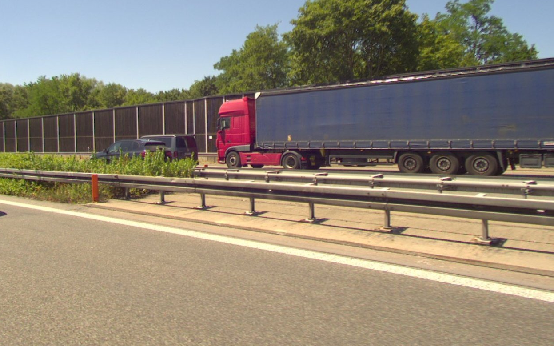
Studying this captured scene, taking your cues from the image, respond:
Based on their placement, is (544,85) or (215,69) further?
(215,69)

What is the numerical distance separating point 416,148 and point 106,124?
36014 mm

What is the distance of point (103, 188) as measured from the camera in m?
10.8

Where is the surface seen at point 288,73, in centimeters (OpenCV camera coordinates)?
(95, -799, 3685)

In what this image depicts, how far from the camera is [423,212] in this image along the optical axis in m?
6.55

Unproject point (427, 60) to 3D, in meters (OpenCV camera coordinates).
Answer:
(10.27, -7.61, 31.83)

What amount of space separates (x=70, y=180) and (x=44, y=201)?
4.31 ft

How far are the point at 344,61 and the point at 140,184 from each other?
101ft

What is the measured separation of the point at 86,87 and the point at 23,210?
66713 mm

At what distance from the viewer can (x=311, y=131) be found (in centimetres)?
2189

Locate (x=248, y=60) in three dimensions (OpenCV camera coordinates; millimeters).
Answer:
(-2396, -9199, 36683)

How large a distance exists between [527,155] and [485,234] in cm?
1245

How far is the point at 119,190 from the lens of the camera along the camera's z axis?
10.5 metres

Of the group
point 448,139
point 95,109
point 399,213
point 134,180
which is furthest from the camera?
point 95,109

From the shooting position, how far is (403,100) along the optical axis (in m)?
19.4

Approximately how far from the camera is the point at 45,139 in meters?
53.7

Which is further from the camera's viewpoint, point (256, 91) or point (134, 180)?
point (256, 91)

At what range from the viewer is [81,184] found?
11485mm

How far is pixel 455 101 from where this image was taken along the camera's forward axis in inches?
723

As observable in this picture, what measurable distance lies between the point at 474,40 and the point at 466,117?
34.1 m

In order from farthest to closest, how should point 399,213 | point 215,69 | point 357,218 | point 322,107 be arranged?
point 215,69
point 322,107
point 357,218
point 399,213

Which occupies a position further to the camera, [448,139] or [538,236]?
[448,139]

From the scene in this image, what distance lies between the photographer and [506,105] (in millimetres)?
17398
